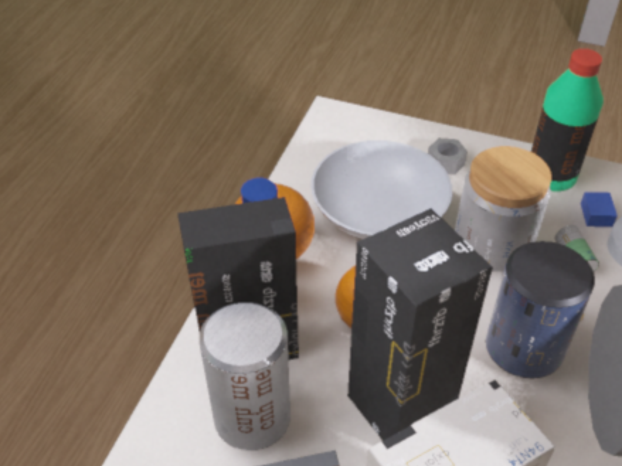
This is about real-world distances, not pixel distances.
how far away is the point at column 594, row 259 from the point at column 342, row 213 -> about 10.3 inches
The can at column 247, row 374 nearer to the lens than the bowl at column 379, row 186? -> yes
how far behind the jar at column 503, row 201, depth-wise, is the point at column 325, row 183? -> about 5.1 inches
For the point at column 233, row 401 and the point at column 404, row 194, which is farther from the camera? -> the point at column 404, row 194
How much more distant than the point at column 342, row 213 is the point at column 128, row 48? -> about 66.2 inches
distance from camera to the point at column 309, row 214? -> about 30.4 inches
